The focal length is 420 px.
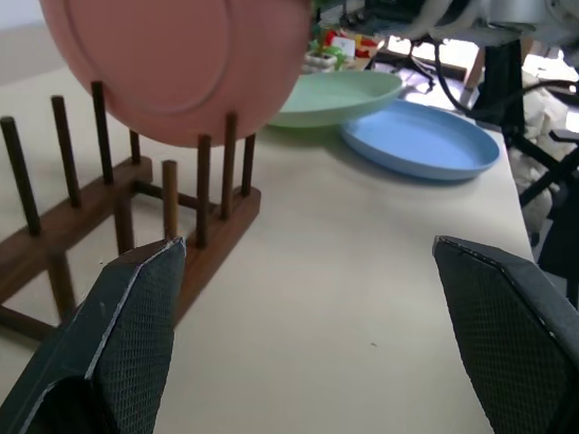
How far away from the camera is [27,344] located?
0.705 ft

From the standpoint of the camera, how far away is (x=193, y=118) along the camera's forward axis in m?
0.272

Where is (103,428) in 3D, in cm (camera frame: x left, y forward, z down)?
(2.7, 6.0, 3.1)

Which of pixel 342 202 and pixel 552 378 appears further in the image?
pixel 342 202

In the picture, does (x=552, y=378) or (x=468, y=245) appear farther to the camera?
(x=468, y=245)

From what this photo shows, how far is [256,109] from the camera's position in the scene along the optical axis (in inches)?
10.48

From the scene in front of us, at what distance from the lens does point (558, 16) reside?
10.60 inches

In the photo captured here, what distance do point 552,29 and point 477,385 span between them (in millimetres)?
284

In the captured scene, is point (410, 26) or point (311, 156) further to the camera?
point (311, 156)

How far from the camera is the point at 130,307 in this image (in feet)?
0.227

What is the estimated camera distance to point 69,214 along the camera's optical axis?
0.287m

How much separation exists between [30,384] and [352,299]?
24.5 centimetres

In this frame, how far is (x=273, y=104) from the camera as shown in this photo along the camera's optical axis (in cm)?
27.0

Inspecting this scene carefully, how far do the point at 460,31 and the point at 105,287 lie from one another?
0.288m

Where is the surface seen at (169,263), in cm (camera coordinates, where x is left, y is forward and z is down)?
(2.7, 9.3, 1.0)

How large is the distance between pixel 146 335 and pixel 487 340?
0.210 feet

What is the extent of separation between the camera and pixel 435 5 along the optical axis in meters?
0.245

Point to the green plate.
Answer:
[336, 96]
